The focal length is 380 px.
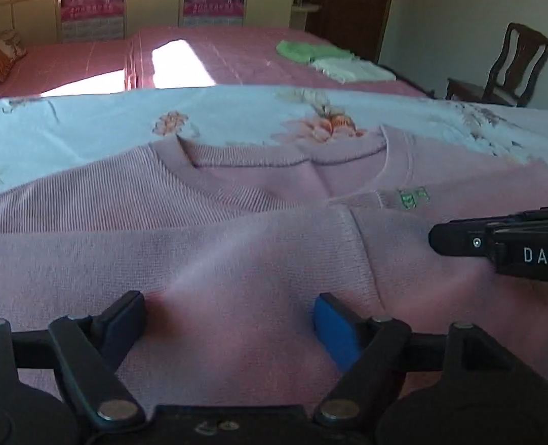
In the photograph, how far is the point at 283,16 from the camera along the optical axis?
2301 millimetres

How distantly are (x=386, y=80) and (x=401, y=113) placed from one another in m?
1.06

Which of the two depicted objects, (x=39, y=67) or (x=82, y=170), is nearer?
(x=82, y=170)

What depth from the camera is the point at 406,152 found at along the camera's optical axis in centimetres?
28.4

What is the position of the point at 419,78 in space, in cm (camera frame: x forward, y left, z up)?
(302.6, -131.8, 125.6)

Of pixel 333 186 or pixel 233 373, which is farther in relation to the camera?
pixel 333 186

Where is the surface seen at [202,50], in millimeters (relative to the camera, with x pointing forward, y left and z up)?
(1312, 258, 651)

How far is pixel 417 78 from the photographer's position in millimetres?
3049

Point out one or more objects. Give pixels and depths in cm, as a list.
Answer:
- bed [37,133]: 23.6 cm

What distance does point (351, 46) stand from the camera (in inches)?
121.86

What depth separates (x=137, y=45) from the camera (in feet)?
4.60

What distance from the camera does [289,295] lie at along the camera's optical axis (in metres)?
0.15

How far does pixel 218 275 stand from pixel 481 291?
137 millimetres

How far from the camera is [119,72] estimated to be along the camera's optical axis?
1.19 meters

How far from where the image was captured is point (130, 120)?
0.27 metres

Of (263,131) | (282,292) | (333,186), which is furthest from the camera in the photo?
(263,131)

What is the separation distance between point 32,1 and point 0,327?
7.800 feet

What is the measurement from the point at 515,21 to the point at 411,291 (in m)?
2.80
